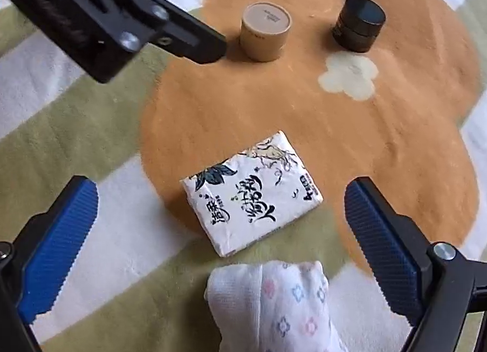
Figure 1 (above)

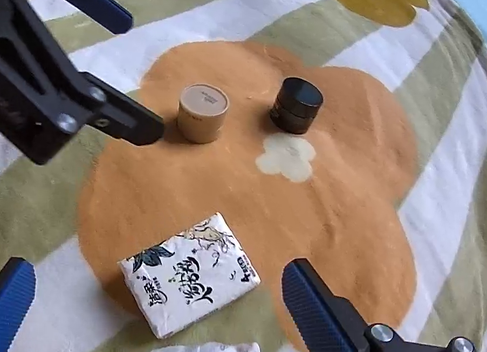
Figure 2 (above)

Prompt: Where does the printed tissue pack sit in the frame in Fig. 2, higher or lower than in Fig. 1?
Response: lower

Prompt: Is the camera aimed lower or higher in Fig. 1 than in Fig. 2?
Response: lower

